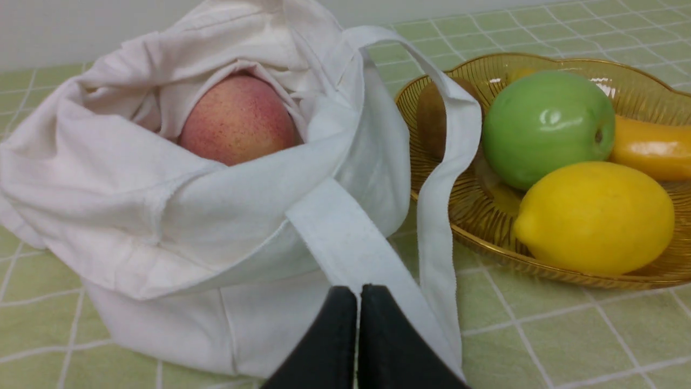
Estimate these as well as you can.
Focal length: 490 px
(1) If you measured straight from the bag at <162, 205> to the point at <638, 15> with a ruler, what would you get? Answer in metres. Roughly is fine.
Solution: 0.60 m
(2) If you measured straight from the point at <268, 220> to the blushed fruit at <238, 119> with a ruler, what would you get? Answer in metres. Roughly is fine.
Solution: 0.13 m
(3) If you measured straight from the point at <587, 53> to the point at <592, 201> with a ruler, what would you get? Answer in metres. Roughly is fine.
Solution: 0.32 m
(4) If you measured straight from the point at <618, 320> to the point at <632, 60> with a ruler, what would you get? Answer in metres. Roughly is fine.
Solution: 0.33 m
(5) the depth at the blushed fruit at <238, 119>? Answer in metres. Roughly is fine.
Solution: 0.31 m
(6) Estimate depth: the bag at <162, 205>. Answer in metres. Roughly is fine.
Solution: 0.18 m
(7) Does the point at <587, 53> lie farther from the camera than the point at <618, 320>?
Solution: yes
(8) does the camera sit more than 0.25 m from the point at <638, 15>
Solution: yes
